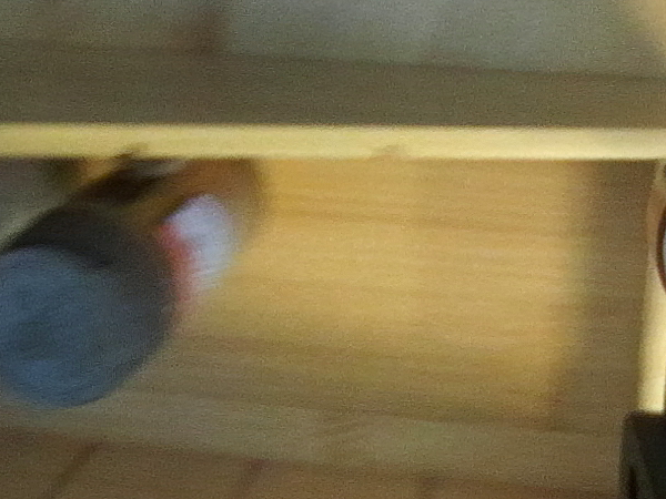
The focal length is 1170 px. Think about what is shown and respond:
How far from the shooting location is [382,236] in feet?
1.219

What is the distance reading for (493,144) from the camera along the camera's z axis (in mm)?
285

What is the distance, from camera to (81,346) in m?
0.279

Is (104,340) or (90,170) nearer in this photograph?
(104,340)

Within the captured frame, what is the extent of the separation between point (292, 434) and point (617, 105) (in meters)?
0.165

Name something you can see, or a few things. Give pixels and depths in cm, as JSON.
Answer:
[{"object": "box", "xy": [435, 297], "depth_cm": 37.5}]

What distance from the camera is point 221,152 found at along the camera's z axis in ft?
0.941

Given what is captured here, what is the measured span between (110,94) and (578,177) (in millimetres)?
139

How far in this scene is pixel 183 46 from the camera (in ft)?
1.231

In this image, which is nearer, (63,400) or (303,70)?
(63,400)

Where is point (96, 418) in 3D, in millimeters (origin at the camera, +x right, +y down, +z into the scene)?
(-83, 61, 419)

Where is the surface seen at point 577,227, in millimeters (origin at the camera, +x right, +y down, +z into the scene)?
(76, -7, 357)

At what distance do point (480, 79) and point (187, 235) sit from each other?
99mm

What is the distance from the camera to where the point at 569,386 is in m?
0.374

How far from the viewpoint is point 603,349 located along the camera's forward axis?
1.207ft

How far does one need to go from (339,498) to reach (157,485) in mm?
62

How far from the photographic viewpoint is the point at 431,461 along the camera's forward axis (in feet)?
1.294

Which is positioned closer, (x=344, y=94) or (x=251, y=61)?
(x=344, y=94)
